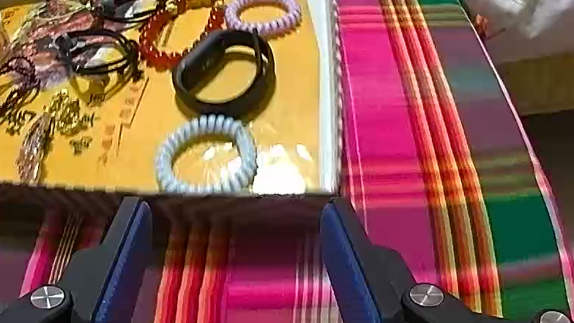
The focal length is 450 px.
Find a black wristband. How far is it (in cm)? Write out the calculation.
Location: (200, 64)
Endpoints: (173, 74), (274, 74)
Size in pixels = 274 - 173 = 101 px
Physical size ≈ 6.1 cm
Distance = focal length · physical size / size in pixels = 450 · 6.1 / 101 = 27.2 cm
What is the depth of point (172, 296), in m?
0.194
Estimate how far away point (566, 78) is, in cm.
50.0
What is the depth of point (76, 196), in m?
0.210
